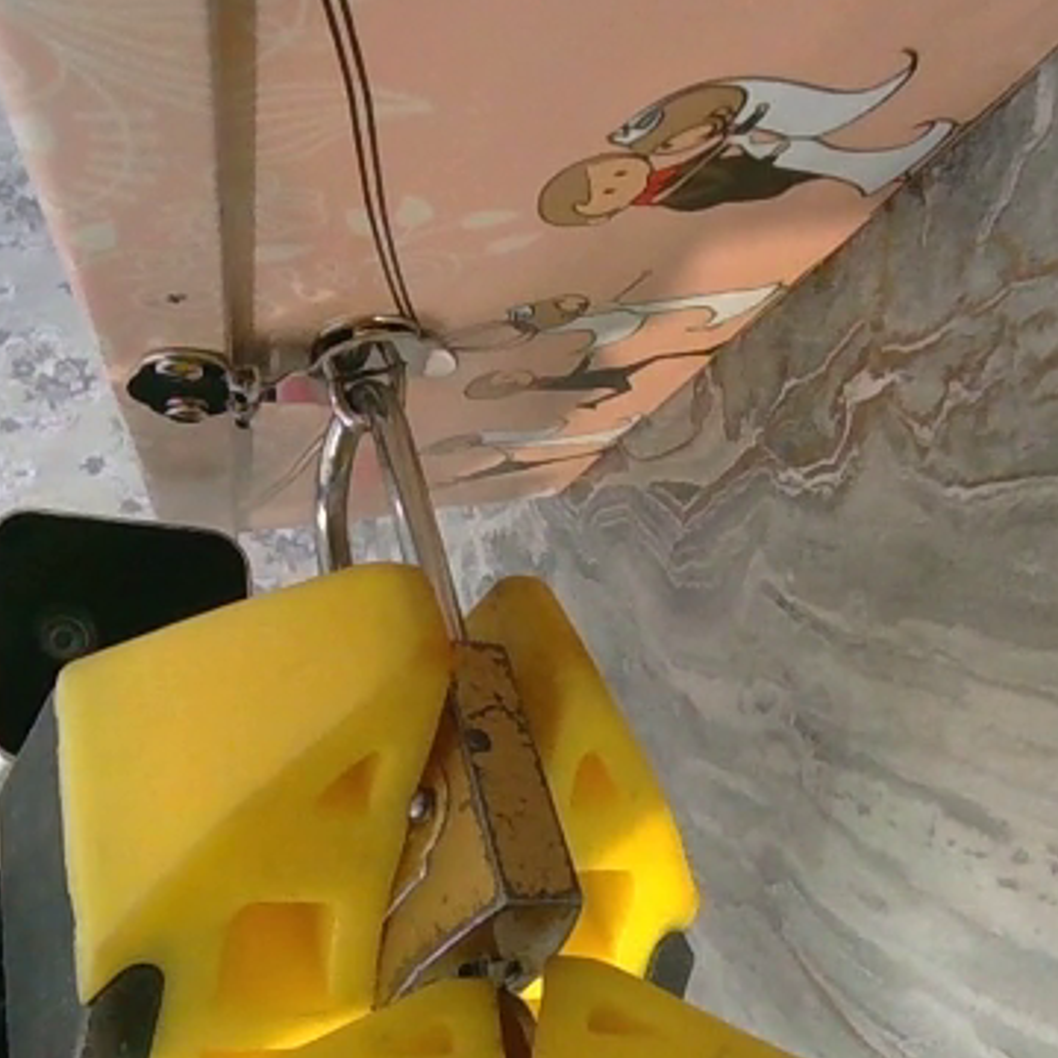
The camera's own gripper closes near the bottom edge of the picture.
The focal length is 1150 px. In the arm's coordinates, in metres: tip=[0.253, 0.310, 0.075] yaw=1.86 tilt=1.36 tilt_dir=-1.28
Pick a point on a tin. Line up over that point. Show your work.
Tin: at (524, 72)
Spot straight below the gripper: (510, 1035)
Offset right in the picture ~ -0.024 m
Offset up in the picture ~ 0.071 m
Picture right, in the arm's axes = (cos(yaw), sin(yaw)) = (cos(1.86), sin(1.86)) = (-0.285, 0.958)
Picture up, in the arm's axes = (-sin(yaw), cos(yaw)) = (-0.958, -0.285)
Move = offset right * picture right + offset up * picture up = -0.024 * (-0.285, 0.958) + 0.071 * (-0.958, -0.285) = (-0.061, -0.043) m
Goal = tip + move = (0.253, 0.310) + (-0.061, -0.043) = (0.192, 0.267) m
Distance to move = sqrt((-0.061)**2 + (-0.043)**2) = 0.075 m
Already lined up (within 0.02 m)? 0.075 >= 0.02, so no
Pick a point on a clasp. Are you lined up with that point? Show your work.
Clasp: at (377, 357)
Spot straight below the gripper: (510, 1035)
Offset right in the picture ~ -0.061 m
Offset up in the picture ~ 0.041 m
Picture right, in the arm's axes = (cos(yaw), sin(yaw)) = (cos(1.86), sin(1.86)) = (-0.285, 0.958)
Picture up, in the arm's axes = (-sin(yaw), cos(yaw)) = (-0.958, -0.285)
Move = offset right * picture right + offset up * picture up = -0.061 * (-0.285, 0.958) + 0.041 * (-0.958, -0.285) = (-0.022, -0.070) m
Goal = tip + move = (0.253, 0.310) + (-0.022, -0.070) = (0.231, 0.240) m
Distance to move = sqrt((-0.022)**2 + (-0.070)**2) = 0.073 m
Lined up (within 0.02 m)? 0.073 >= 0.02, so no
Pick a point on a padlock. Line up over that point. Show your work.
Padlock: at (489, 830)
Spot straight below the gripper: (510, 1035)
Offset right in the picture ~ -0.004 m
Offset up in the picture ~ 0.017 m
Picture right, in the arm's axes = (cos(yaw), sin(yaw)) = (cos(1.86), sin(1.86)) = (-0.285, 0.958)
Picture up, in the arm's axes = (-sin(yaw), cos(yaw)) = (-0.958, -0.285)
Move = offset right * picture right + offset up * picture up = -0.004 * (-0.285, 0.958) + 0.017 * (-0.958, -0.285) = (-0.015, -0.009) m
Goal = tip + move = (0.253, 0.310) + (-0.015, -0.009) = (0.238, 0.301) m
Distance to move = sqrt((-0.015)**2 + (-0.009)**2) = 0.017 m
Already lined up (within 0.02 m)? 0.017 < 0.02, so yes
